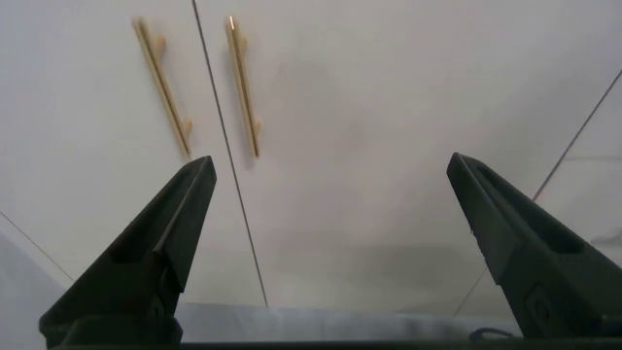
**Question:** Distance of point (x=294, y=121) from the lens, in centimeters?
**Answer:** Somewhere near 32.7 centimeters.

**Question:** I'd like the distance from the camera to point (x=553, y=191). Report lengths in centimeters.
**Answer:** About 39.3 centimeters from the camera.

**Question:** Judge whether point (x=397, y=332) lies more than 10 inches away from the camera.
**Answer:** yes

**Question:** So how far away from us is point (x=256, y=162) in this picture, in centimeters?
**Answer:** Approximately 37.3 centimeters.

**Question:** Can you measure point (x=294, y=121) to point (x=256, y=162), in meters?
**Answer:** It's about 0.078 meters.

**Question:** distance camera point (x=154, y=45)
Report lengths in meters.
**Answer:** 0.272 meters or so.

